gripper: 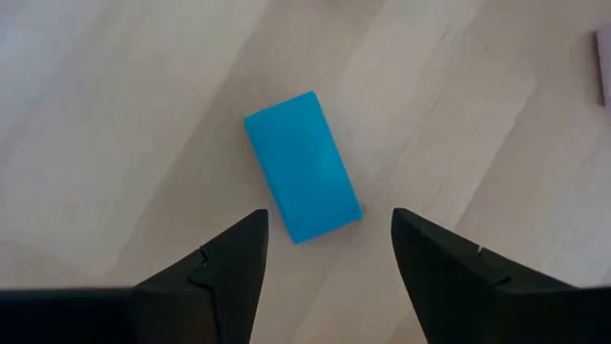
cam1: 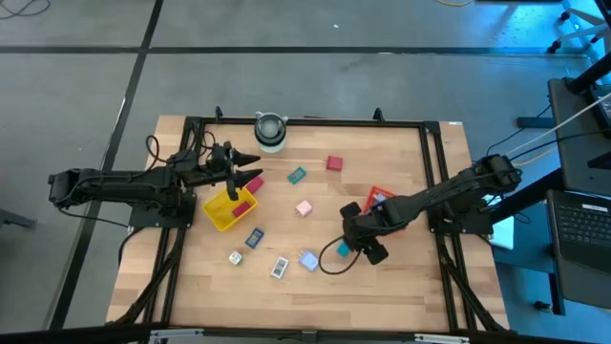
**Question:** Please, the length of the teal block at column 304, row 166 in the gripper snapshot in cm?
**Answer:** About 6.2cm, I think.

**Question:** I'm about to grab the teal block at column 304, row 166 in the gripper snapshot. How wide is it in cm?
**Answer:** About 3.5cm, judging by the image.

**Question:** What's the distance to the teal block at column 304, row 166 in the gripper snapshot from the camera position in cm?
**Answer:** The camera is 14.0cm from the teal block at column 304, row 166 in the gripper snapshot.

